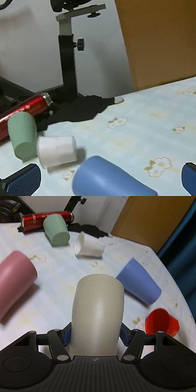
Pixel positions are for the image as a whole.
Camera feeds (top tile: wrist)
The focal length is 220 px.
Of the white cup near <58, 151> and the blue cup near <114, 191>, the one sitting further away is the white cup.
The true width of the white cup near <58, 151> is 70 mm.
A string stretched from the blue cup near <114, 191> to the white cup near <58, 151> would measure 152 mm.
